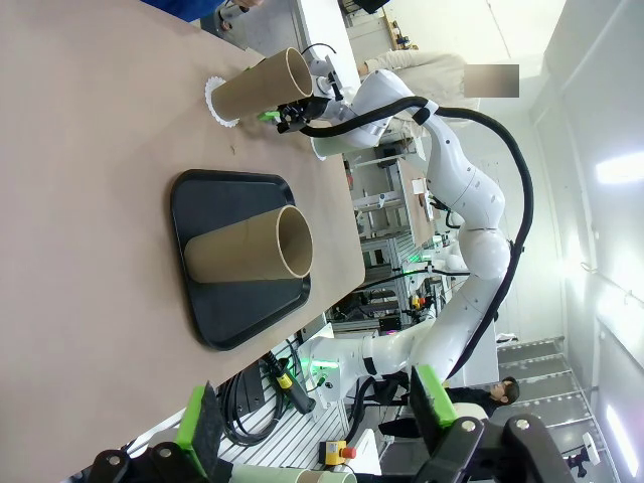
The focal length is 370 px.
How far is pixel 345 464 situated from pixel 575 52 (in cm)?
362.0

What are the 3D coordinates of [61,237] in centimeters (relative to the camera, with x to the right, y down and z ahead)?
(-25.7, -0.9, 29.7)

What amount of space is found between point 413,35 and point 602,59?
6.489 feet

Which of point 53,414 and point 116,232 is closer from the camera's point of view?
point 53,414

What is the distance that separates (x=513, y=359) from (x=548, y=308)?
804mm

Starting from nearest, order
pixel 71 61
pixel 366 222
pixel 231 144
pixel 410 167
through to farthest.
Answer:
pixel 71 61 < pixel 231 144 < pixel 410 167 < pixel 366 222

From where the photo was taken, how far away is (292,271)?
0.435 meters

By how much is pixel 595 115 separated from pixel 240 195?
10.924 ft

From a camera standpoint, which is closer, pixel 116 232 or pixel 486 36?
pixel 116 232

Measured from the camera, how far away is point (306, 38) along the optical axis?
1020 millimetres

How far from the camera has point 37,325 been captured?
10.23 inches

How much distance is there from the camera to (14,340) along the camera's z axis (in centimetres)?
23.4

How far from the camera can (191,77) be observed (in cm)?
49.6

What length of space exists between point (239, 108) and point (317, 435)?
93.0 cm

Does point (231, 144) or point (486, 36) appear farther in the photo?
point (486, 36)

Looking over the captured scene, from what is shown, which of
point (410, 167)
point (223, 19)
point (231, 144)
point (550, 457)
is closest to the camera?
point (550, 457)

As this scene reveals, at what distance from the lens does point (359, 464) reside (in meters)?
1.127

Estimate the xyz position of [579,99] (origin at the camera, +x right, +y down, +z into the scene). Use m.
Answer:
(2.422, -1.390, 2.616)

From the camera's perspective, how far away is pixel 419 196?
2357mm

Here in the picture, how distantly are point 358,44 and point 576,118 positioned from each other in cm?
238.6

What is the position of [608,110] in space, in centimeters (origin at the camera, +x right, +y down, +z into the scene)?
(237.6, -113.3, 218.9)

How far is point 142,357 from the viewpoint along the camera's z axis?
0.369 metres

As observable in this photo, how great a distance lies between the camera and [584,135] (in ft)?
8.880
